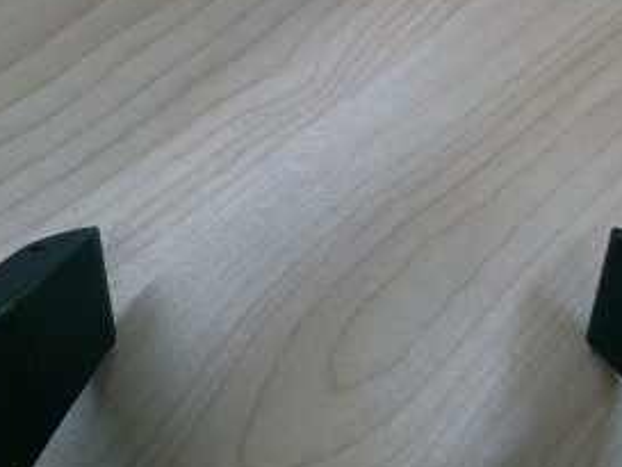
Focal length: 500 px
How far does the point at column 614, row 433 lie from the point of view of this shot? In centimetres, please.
The camera is separated from the point at column 614, row 433 by 10.2 centimetres.
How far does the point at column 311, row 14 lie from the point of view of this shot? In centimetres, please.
The camera is separated from the point at column 311, row 14 by 15.5 centimetres.
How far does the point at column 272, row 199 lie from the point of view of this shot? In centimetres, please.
The camera is separated from the point at column 272, row 199 by 12.6 centimetres.
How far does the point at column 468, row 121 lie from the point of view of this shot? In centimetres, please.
The camera is separated from the point at column 468, row 121 by 13.7 centimetres.
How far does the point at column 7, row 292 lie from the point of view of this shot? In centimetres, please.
The camera is separated from the point at column 7, row 292 by 6.5 centimetres.
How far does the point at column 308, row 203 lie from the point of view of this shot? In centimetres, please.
The camera is separated from the point at column 308, row 203 by 12.6 centimetres.
